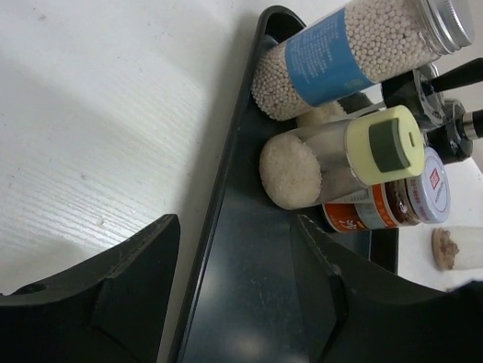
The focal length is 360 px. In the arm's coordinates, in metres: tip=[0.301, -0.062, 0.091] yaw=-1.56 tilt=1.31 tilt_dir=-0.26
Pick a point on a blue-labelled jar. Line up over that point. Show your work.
Blue-labelled jar: pixel (344, 44)
Spot straight below the gripper: (139, 242)
Gap right in the image ≈ 0.079 m
Gap up in the image ≈ 0.125 m
Image right, in the arm's axes = (cos(yaw), sin(yaw)) = (cos(-1.56), sin(-1.56)) = (0.011, -1.000)
Image up, in the arm's axes = (-sin(yaw), cos(yaw)) = (1.000, 0.011)
Move = gap right × image right + gap up × image up = 0.079 × (0.011, -1.000) + 0.125 × (1.000, 0.011) = (0.126, -0.078) m
Target = tip + move = (0.301, -0.062) + (0.126, -0.078) = (0.427, -0.140) m
Distance to move = √(0.126² + (-0.078)²) = 0.148 m
Lined up before the move (within 0.02 m)? 0.148 ≥ 0.02, so no
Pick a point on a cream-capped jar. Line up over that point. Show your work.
Cream-capped jar: pixel (344, 155)
Spot straight below the gripper: (139, 242)
Gap right in the image ≈ 0.099 m
Gap up in the image ≈ 0.059 m
Image right, in the arm's axes = (cos(yaw), sin(yaw)) = (cos(-1.56), sin(-1.56)) = (0.011, -1.000)
Image up, in the arm's axes = (-sin(yaw), cos(yaw)) = (1.000, 0.011)
Move = gap right × image right + gap up × image up = 0.099 × (0.011, -1.000) + 0.059 × (1.000, 0.011) = (0.060, -0.098) m
Target = tip + move = (0.301, -0.062) + (0.060, -0.098) = (0.361, -0.160) m
Distance to move = √(0.060² + (-0.098)²) = 0.115 m
Lined up before the move (within 0.02 m)? 0.115 ≥ 0.02, so no
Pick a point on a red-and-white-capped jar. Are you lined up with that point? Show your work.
Red-and-white-capped jar: pixel (422, 192)
Spot straight below the gripper: (139, 242)
Gap right in the image ≈ 0.168 m
Gap up in the image ≈ 0.043 m
Image right, in the arm's axes = (cos(yaw), sin(yaw)) = (cos(-1.56), sin(-1.56)) = (0.011, -1.000)
Image up, in the arm's axes = (-sin(yaw), cos(yaw)) = (1.000, 0.011)
Move = gap right × image right + gap up × image up = 0.168 × (0.011, -1.000) + 0.043 × (1.000, 0.011) = (0.045, -0.168) m
Target = tip + move = (0.301, -0.062) + (0.045, -0.168) = (0.346, -0.230) m
Distance to move = √(0.045² + (-0.168)²) = 0.174 m
Lined up (within 0.02 m)? 0.174 ≥ 0.02, so no
